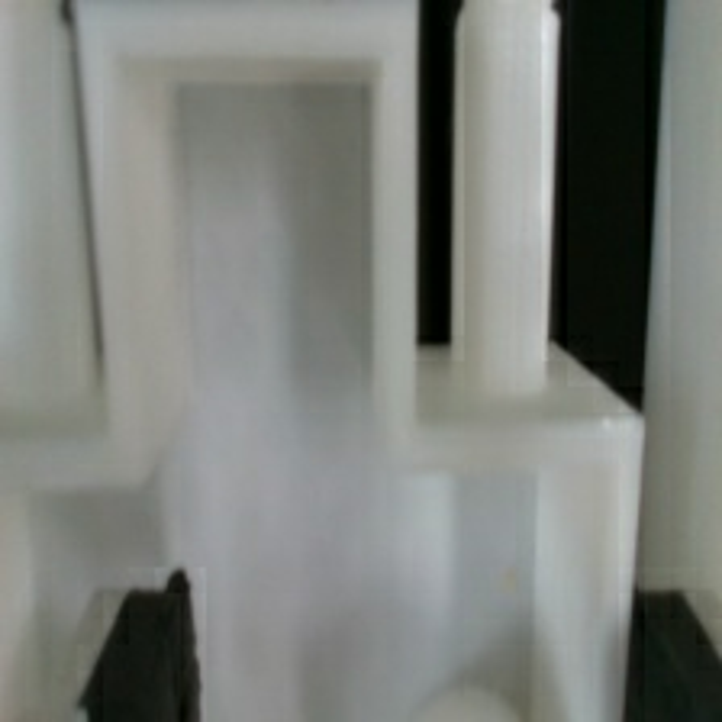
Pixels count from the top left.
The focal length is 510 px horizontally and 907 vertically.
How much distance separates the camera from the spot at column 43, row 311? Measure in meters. 0.078 meters
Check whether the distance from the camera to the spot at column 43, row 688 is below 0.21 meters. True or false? True
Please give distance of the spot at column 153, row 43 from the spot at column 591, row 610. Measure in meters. 0.080 meters
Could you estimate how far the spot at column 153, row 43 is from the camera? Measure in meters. 0.062 meters
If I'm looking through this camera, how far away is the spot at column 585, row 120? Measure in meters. 0.092 meters
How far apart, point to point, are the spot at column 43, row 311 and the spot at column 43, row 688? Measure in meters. 0.046 meters
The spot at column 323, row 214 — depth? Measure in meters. 0.092 meters
